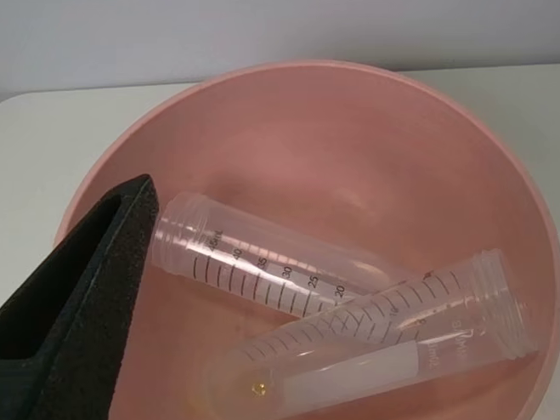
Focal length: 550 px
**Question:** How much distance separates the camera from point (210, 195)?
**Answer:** about 22.1 centimetres

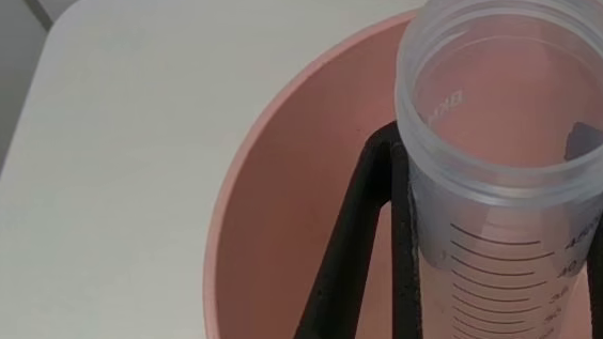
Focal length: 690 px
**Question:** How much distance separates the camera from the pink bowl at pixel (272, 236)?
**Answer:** about 18.6 centimetres

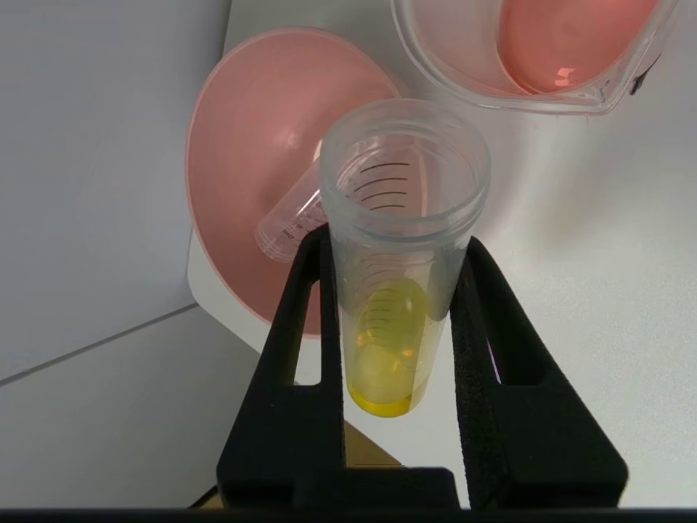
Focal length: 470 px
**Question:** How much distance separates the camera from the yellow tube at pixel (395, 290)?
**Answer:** about 10.3 centimetres

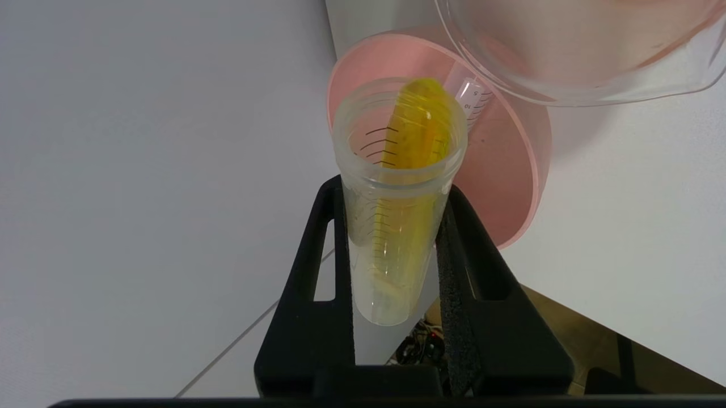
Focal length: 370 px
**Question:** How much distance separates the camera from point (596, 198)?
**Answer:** about 24.3 centimetres

